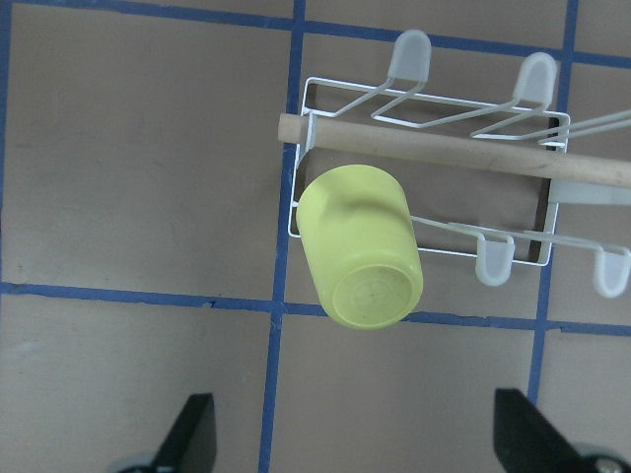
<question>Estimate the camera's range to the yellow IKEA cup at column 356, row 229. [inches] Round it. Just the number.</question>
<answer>10</answer>
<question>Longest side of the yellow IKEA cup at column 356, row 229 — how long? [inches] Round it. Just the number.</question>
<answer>4</answer>
